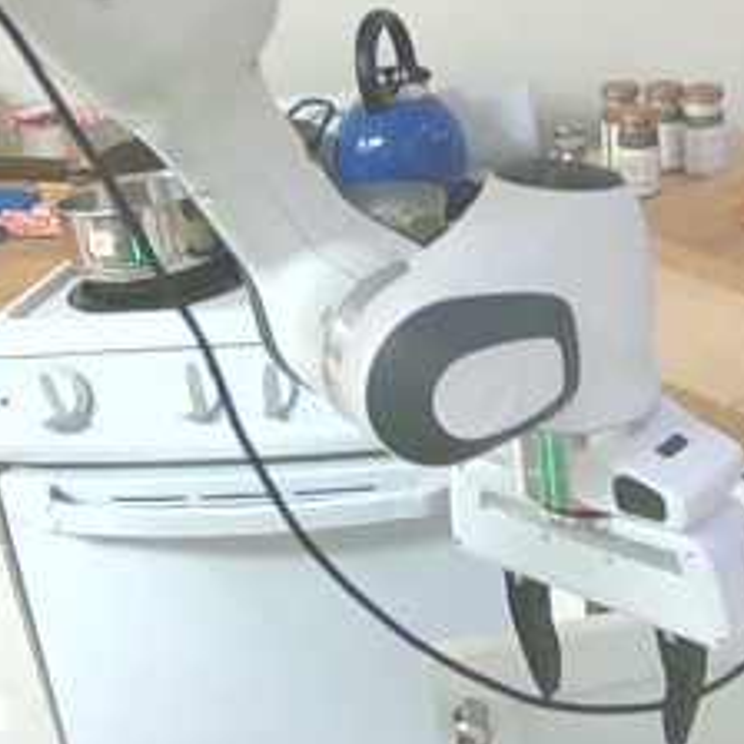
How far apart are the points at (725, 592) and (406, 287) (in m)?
0.229
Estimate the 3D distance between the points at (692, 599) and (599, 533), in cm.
6.5
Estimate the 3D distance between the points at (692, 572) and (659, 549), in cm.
2.3
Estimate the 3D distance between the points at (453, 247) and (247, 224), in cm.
10.9
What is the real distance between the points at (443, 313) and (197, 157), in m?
0.142
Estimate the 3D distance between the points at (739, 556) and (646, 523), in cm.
5.1
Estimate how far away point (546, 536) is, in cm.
74.6
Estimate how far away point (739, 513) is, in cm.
68.2
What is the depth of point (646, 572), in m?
0.705
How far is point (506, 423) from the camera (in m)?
0.616
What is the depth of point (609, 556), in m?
0.718
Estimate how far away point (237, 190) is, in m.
0.639
